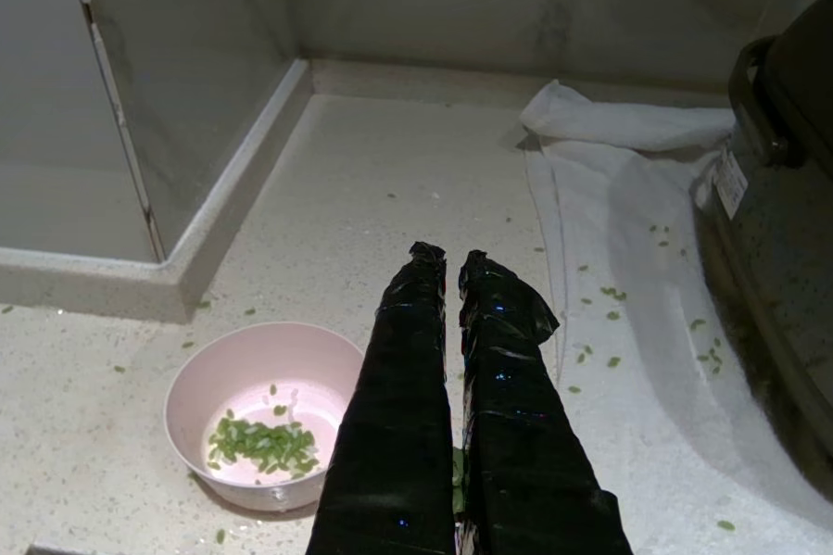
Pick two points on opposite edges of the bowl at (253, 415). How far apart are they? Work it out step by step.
True size ≈ 11.4 cm
Edge pixels: (226, 500), (283, 322)
Apparent size = √((283 - 226)² + (500 - 322)²) = 187 px
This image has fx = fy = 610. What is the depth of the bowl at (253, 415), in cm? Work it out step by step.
Depth = focal length · true size / apparent size = 610 · 11.4 / 187 = 37.2 cm
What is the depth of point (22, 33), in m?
0.323
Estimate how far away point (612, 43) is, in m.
0.669
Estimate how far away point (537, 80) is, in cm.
69.9
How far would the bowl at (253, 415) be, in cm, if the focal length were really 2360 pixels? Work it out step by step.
Depth = focal length · true size / apparent size = 2360 · 11.4 / 187 = 143.9 cm
